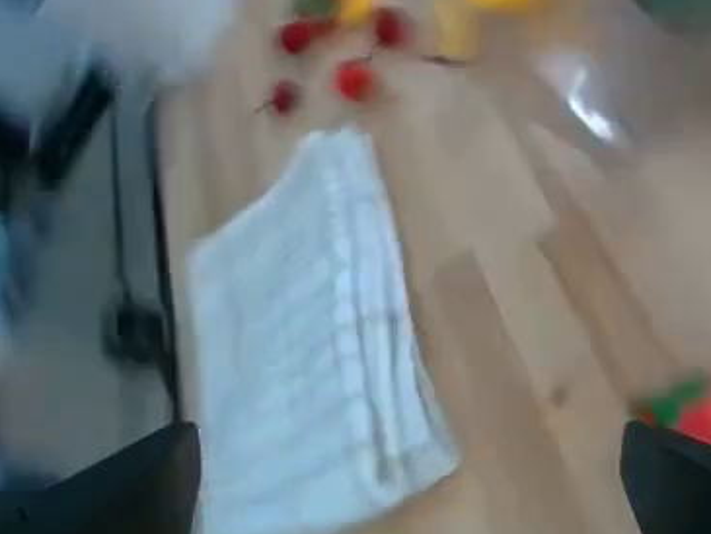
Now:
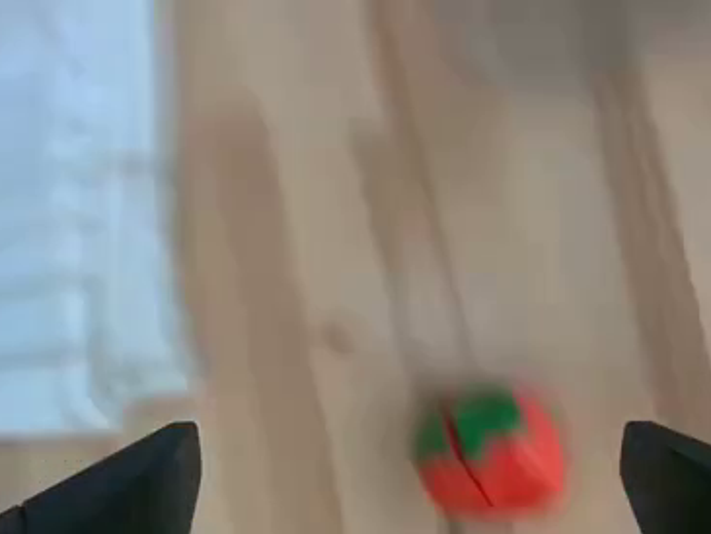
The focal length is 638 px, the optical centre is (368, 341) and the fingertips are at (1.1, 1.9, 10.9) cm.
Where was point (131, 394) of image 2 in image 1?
[408, 475]
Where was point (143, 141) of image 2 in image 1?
[398, 299]
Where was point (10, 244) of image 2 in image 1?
[319, 390]
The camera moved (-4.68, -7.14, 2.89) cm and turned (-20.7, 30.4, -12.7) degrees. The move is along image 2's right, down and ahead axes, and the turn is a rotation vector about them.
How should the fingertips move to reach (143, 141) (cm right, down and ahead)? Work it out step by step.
Same point in image 1: (398, 299)
Lens distortion: small
Without the rotation = (398, 299) rotated by (20.7, -30.4, 12.7) degrees = (58, -11)
Disparity in y = -11 - 141 = -152 px
Pixels from centre = -11 - 341 = -352 px
Depth = (focal length * move down - pixels from centre * move ahead) / disparity = (638 * (-7.14) - (-352) * 2.89) / (-152) = (-4555.32 - (-1017.28)) / (-152) = -3538.04 / (-152) = 23.3 cm
Right of the camera = (x - centre x) * depth / focal length = (143 - 368) * 23.3 / 638 = -8.2 cm
Down from the camera = (y - centre y) * depth / focal length = (141 - 341) * 23.3 / 638 = -7.3 cm
From the fingertips = (right, down, depth) - fingertips = (-8.2, -7.3, 23.3) - (1.1, 1.9, 10.9) = (-9.3, -9.2, 12.4) cm
Between the fingers? no
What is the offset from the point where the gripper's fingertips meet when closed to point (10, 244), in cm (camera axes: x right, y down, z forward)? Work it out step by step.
Same point in image 1: (319, 390)
Lens distortion: small
Without the rotation = (319, 390) rotated by (20.7, -30.4, 12.7) degrees = (-72, 73)
Disparity in y = 73 - 244 = -171 px
Pixels from centre = 73 - 341 = -268 px
Depth = (focal length * move down - pixels from centre * move ahead) / disparity = (638 * (-7.14) - (-268) * 2.89) / (-171) = (-4555.32 - (-774.52)) / (-171) = -3780.8 / (-171) = 22.1 cm
Right of the camera = (x - centre x) * depth / focal length = (10 - 368) * 22.1 / 638 = -12.4 cm
Down from the camera = (y - centre y) * depth / focal length = (244 - 341) * 22.1 / 638 = -3.4 cm
From the fingertips = (right, down, depth) - fingertips = (-12.4, -3.4, 22.1) - (1.1, 1.9, 10.9) = (-13.5, -5.3, 11.2) cm
Between the fingers? no
